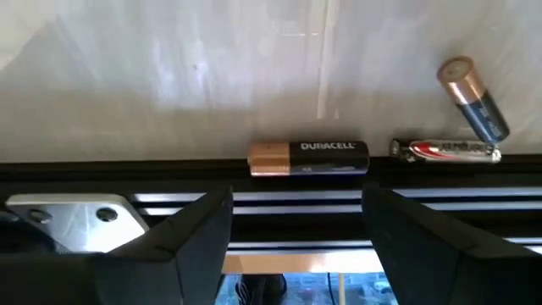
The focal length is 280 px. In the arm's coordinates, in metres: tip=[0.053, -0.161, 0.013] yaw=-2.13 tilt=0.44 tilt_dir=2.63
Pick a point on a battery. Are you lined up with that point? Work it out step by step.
Battery: at (286, 158)
Spot straight below the gripper: (296, 182)
Offset right in the image ≈ -0.004 m
Offset up in the image ≈ 0.013 m
Image right, in the arm's axes = (cos(yaw), sin(yaw)) = (cos(-2.13), sin(-2.13)) = (-0.531, -0.848)
Image up, in the arm's axes = (-sin(yaw), cos(yaw)) = (0.848, -0.531)
Move = offset right × image right + offset up × image up = -0.004 × (-0.531, -0.848) + 0.013 × (0.848, -0.531) = (0.013, -0.004) m
Target = tip + move = (0.053, -0.161) + (0.013, -0.004) = (0.066, -0.165) m
Length of the move = √(0.013² + (-0.004)²) = 0.014 m
Lined up (within 0.02 m)? 0.014 < 0.02, so yes
